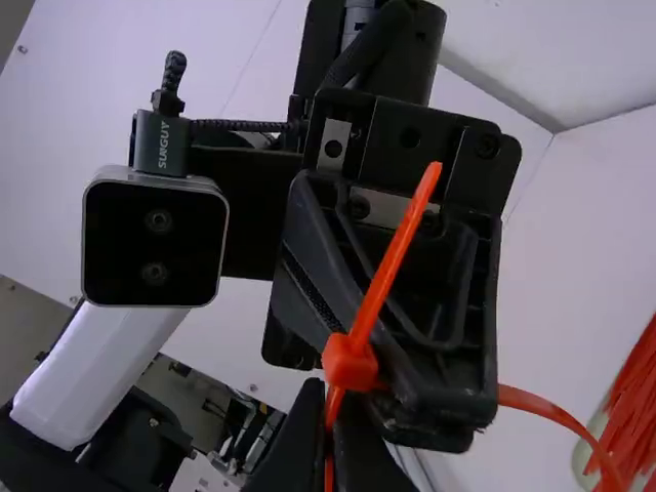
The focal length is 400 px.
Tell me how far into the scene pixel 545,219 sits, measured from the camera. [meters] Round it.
0.71 m.
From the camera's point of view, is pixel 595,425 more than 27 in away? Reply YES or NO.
NO.
